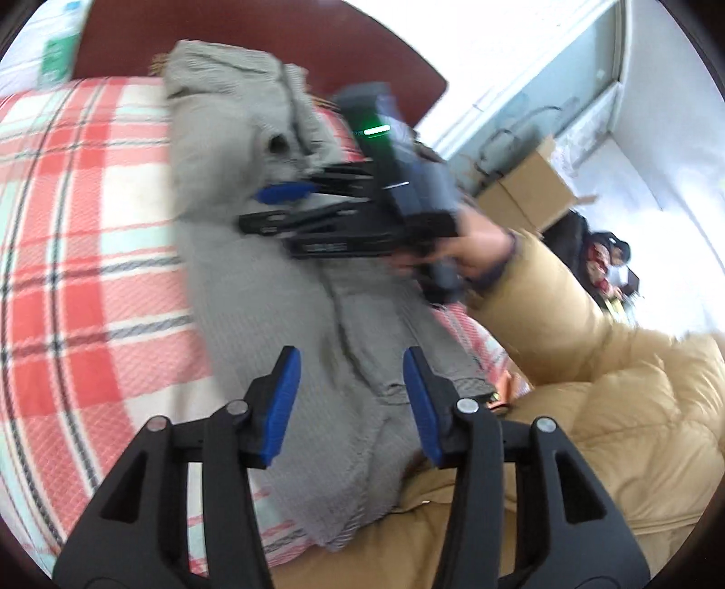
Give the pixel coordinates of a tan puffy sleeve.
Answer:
(589, 325)

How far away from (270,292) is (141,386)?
0.142 metres

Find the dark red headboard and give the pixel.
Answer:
[280,36]

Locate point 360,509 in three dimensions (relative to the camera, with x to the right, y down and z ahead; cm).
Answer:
(0.4, 18.4, 18.4)

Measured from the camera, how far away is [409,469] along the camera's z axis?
0.224 m

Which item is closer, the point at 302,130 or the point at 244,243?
the point at 244,243

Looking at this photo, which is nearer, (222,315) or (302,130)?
(222,315)

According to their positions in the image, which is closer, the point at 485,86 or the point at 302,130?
the point at 302,130

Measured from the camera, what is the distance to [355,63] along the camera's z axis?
43.3 cm

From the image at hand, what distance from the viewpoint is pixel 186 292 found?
8.01 inches

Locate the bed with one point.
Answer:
(81,235)

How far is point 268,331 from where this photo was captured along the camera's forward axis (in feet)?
0.747

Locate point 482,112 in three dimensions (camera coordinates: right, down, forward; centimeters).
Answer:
(43.4, -61.3, 73.4)

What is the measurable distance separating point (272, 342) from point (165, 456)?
0.170 m

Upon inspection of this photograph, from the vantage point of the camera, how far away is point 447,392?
90 mm

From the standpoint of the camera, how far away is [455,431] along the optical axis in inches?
2.89

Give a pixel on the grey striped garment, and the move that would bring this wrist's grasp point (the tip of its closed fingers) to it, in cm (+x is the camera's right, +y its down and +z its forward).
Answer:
(272,280), offset (-7.7, -4.6, 12.2)

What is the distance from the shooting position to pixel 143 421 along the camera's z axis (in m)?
0.135

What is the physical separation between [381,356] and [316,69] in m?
0.533

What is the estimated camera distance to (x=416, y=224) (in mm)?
194

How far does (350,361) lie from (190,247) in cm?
18.5
